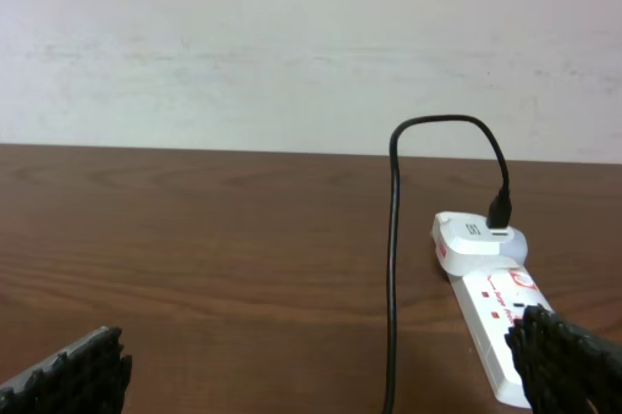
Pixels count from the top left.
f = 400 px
Operator: teleop check: sideways distance from claw to the white adapter at (480, 253)?
[a] right by 14.1cm
[b] left by 14.1cm
Robot: a
Operator: Determine how far the end effector tips are from the black plug.
[a] 29.0cm
[b] 50.9cm
[c] 16.5cm
Robot: a
Operator: Please report the distance between the lens and the white adapter at (480, 253).
[a] 32.0cm
[b] 9.2cm
[c] 17.1cm
[d] 59.7cm
Robot: a
